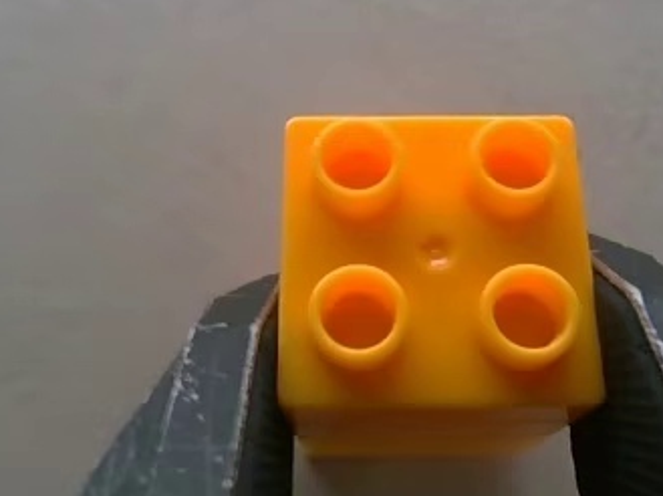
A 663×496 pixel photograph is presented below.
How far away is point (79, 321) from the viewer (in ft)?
0.362

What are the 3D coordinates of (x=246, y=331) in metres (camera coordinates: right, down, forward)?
(-0.008, 0.008, 0.080)

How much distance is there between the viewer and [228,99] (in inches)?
4.94

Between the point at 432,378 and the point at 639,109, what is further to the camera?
the point at 639,109

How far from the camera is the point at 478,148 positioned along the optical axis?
83 millimetres

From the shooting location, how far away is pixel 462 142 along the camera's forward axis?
0.086 meters

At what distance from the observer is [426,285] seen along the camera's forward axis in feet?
0.267

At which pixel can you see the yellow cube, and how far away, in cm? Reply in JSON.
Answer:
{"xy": [436, 279], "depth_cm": 8.1}

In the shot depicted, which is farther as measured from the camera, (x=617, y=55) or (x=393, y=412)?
(x=617, y=55)

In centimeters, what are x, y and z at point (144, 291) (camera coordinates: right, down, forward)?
(-2.6, 0.6, 11.2)

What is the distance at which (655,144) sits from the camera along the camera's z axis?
120 millimetres

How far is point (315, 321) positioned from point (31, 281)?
54mm

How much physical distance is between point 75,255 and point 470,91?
6.5cm

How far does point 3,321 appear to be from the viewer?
4.36 inches

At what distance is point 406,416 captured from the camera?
0.081 m

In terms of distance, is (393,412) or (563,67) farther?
(563,67)

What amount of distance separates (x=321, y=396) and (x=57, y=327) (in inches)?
1.93

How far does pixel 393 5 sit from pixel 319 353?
0.074 m
